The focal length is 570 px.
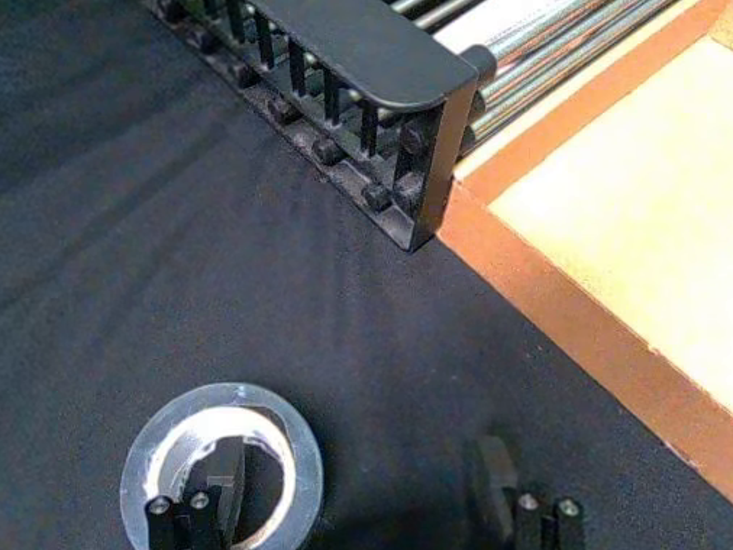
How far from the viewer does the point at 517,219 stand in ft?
0.796

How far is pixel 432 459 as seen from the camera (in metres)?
0.193

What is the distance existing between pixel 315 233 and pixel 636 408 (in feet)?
0.448

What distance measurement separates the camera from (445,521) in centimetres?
18.3

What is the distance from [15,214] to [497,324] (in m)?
0.207

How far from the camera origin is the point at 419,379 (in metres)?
0.207

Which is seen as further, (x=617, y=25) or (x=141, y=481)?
(x=617, y=25)

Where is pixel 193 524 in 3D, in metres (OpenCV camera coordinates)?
(-0.046, 0.067, 0.148)

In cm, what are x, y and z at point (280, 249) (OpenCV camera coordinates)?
(-3.5, -1.0, 23.3)

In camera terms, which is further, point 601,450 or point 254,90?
point 254,90

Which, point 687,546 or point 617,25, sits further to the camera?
point 617,25

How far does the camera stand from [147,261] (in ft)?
0.750

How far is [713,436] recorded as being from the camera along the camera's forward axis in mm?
176

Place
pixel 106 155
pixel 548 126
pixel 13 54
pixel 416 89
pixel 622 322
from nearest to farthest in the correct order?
pixel 416 89 < pixel 622 322 < pixel 548 126 < pixel 106 155 < pixel 13 54

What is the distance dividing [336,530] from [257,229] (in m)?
0.122

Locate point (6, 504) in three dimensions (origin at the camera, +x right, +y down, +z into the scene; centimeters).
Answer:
(-11.9, 7.6, 18.0)

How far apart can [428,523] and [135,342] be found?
123 millimetres

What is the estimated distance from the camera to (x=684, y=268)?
0.232 metres

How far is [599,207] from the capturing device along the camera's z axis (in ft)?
0.809

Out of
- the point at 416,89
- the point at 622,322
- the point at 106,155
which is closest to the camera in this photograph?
the point at 416,89

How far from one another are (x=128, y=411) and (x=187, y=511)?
61mm

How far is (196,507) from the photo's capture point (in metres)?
0.150

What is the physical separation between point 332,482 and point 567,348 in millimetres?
98
